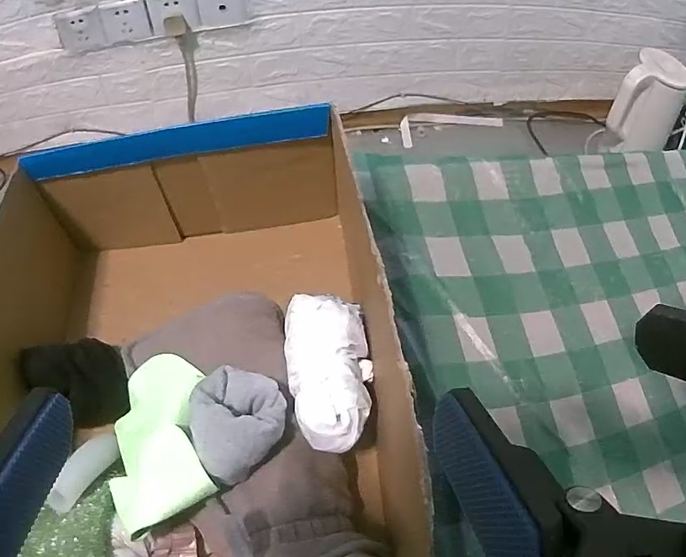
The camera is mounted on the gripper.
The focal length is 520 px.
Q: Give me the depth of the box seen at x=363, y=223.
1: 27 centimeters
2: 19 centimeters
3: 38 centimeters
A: 1
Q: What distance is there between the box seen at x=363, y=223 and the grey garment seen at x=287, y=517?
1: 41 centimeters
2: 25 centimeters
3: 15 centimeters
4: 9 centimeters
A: 3
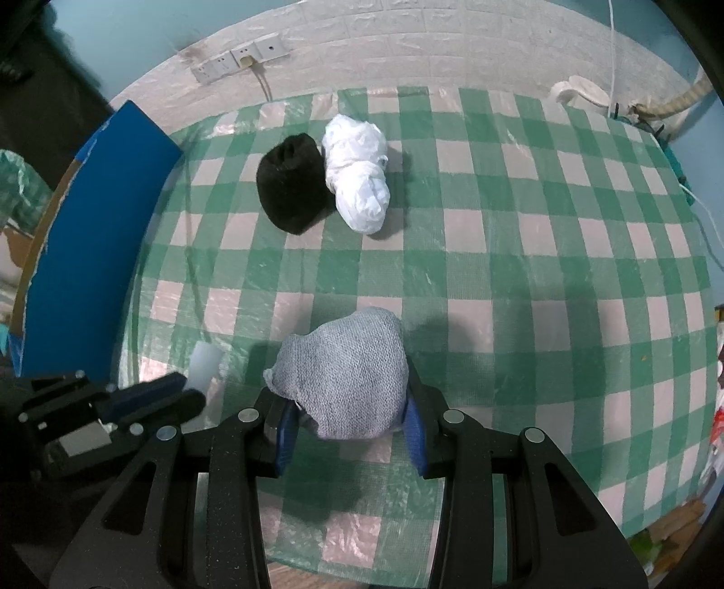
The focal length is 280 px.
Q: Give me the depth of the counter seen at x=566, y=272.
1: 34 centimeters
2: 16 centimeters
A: 2
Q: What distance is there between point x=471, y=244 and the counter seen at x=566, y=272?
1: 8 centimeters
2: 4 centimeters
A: 1
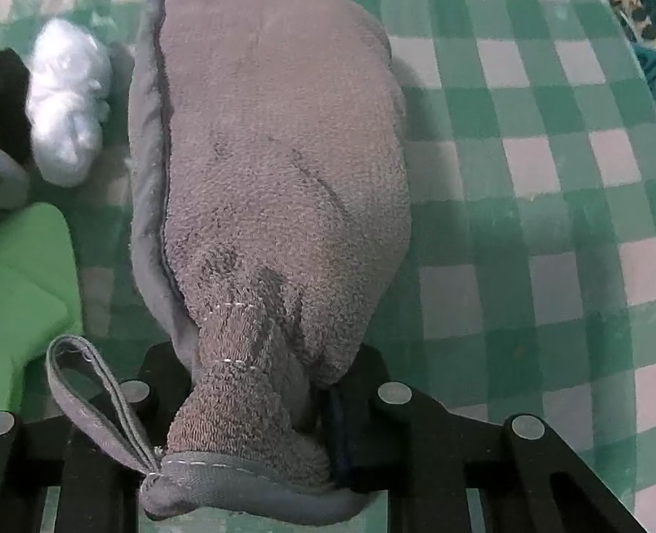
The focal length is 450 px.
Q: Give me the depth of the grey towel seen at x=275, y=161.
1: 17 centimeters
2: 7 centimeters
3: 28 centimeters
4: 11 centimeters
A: 4
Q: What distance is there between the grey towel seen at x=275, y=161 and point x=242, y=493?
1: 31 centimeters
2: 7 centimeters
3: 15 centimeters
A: 2
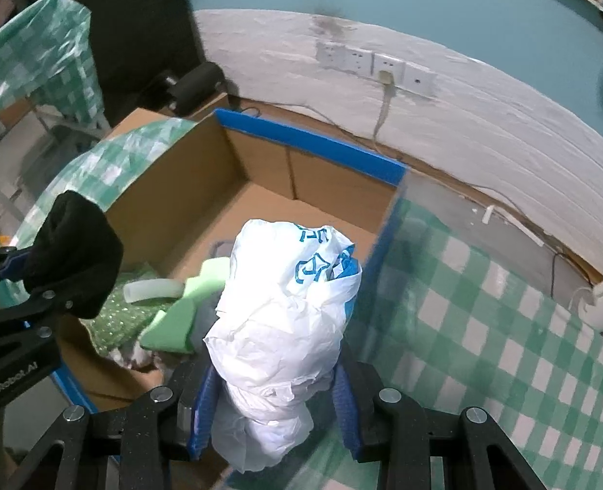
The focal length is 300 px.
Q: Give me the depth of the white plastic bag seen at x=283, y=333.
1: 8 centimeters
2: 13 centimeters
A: 1
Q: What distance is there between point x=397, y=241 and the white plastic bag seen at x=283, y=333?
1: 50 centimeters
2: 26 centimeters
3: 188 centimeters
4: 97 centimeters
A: 2
